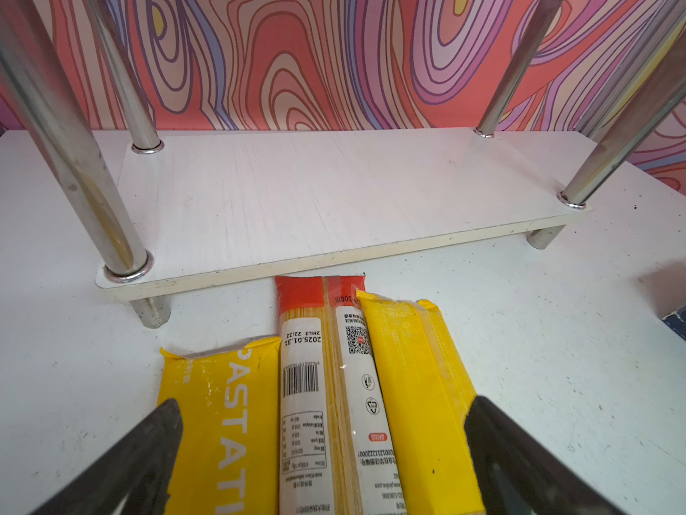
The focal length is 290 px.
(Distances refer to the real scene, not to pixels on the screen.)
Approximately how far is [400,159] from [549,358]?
24.8cm

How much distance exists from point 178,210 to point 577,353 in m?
0.396

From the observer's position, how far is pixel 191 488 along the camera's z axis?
0.158 m

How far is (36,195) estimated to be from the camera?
308 millimetres

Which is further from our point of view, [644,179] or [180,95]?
[644,179]

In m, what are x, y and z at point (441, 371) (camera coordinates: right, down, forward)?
(0.076, 0.083, 0.232)

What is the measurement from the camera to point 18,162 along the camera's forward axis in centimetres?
33.9

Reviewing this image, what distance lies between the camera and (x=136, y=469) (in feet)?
0.243

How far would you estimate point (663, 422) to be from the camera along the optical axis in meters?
0.268

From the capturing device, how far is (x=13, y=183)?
12.36 inches

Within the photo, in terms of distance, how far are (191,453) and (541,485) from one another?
17.9 centimetres

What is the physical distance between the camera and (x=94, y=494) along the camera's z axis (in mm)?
61

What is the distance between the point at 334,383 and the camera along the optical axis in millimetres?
209

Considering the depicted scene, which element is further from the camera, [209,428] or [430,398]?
[430,398]

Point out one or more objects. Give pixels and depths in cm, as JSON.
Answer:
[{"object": "red-ended bag", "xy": [321, 356], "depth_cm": 21.8}]

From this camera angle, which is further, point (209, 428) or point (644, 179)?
point (644, 179)

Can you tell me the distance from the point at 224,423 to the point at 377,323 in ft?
0.432

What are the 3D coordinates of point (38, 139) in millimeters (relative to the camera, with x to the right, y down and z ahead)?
(-141, -51, 122)
